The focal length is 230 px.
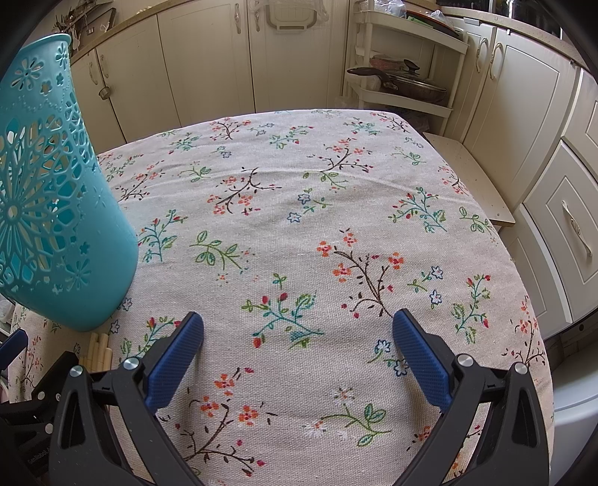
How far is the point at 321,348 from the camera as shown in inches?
4.20

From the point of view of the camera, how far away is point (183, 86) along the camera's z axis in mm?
697

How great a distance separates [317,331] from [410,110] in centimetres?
89.4

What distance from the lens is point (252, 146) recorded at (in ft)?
0.673

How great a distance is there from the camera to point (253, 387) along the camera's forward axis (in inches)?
3.78

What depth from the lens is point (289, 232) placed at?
147 millimetres

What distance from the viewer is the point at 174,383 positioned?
7.2 cm

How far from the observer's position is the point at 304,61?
2.156ft

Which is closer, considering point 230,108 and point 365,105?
point 365,105

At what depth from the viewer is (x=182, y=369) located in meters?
0.081

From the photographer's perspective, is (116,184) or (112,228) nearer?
(112,228)

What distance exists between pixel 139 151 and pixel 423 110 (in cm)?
80.6

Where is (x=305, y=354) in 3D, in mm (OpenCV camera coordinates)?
(3, 50, 105)

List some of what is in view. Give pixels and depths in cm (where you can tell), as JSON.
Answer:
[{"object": "table", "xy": [299, 209], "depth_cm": 15.7}, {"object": "holder", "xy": [56, 209]}, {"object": "lidded pan", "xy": [407, 86], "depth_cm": 52.2}]

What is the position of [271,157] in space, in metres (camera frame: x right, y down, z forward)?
(-0.024, -0.084, 0.192)

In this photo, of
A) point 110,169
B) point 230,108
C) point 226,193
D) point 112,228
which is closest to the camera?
point 112,228

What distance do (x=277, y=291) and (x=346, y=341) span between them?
4.6cm

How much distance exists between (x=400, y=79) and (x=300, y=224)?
711mm
